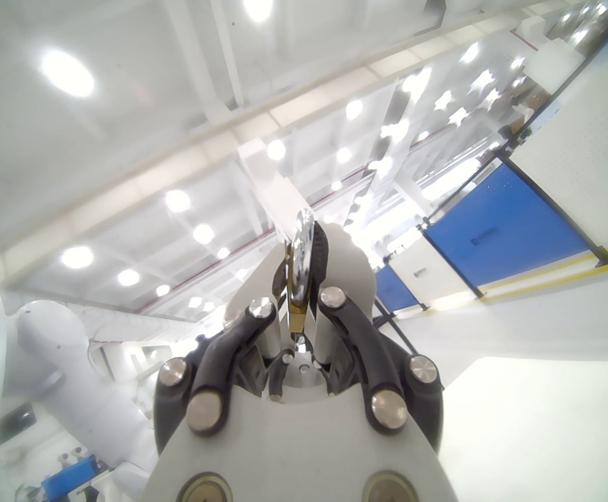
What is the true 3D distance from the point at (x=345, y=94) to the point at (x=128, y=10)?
About 2.2 m.
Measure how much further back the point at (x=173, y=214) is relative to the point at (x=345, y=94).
About 0.8 m.
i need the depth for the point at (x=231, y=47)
About 2.4 m.
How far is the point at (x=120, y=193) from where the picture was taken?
About 2.5 m.
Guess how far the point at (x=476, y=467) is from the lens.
About 0.3 m.
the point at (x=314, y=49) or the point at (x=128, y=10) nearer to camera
The point at (x=128, y=10).
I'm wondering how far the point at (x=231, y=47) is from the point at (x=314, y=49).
About 1.1 m.
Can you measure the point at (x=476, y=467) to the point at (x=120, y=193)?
About 3.3 m.
